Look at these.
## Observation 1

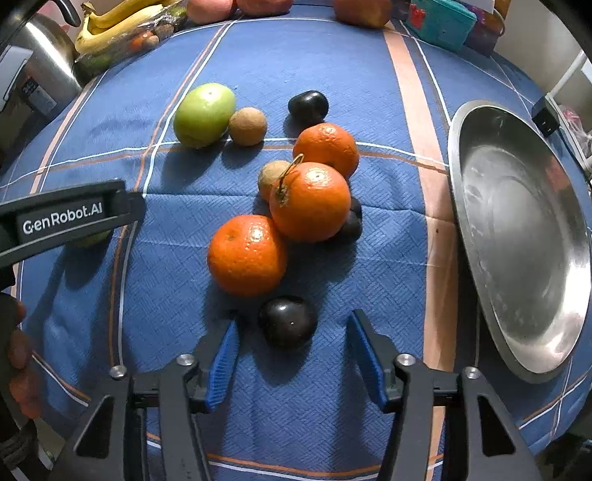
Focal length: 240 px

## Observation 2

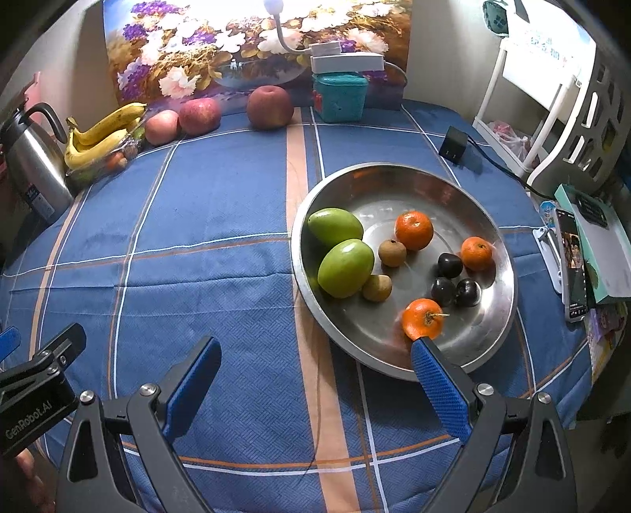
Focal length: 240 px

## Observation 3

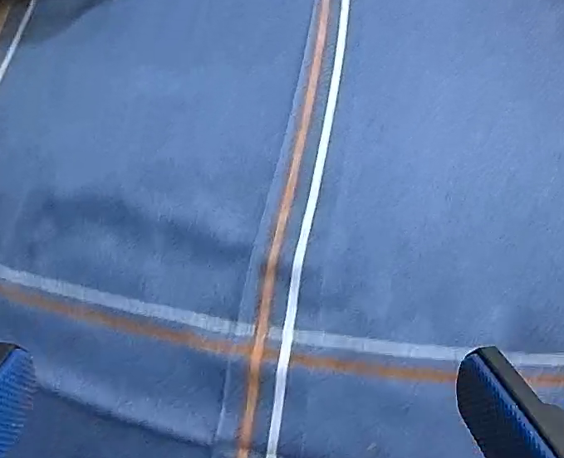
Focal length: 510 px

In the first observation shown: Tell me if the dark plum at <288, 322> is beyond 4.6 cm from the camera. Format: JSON {"estimate": true}
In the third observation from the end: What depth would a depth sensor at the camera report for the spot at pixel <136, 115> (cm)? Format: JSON {"estimate_cm": 16}
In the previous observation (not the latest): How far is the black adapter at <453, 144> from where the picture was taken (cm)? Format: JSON {"estimate_cm": 29}
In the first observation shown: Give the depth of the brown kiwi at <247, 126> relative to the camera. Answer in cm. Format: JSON {"estimate_cm": 13}
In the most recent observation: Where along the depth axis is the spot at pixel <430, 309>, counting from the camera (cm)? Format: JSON {"estimate_cm": 17}
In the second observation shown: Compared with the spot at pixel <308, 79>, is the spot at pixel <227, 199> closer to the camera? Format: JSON {"estimate": true}
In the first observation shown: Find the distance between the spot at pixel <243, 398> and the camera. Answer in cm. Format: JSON {"estimate_cm": 11}
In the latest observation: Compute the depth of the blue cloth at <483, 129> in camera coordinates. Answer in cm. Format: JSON {"estimate_cm": 19}
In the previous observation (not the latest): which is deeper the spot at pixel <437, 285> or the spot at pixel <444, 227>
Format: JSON {"estimate": "spot at pixel <444, 227>"}
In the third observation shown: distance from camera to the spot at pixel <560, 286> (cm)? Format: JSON {"estimate_cm": 16}
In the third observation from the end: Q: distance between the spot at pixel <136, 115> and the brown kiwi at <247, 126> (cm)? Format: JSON {"estimate_cm": 14}
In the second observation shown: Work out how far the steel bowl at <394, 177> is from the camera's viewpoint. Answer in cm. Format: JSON {"estimate_cm": 26}
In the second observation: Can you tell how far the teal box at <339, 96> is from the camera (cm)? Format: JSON {"estimate_cm": 31}
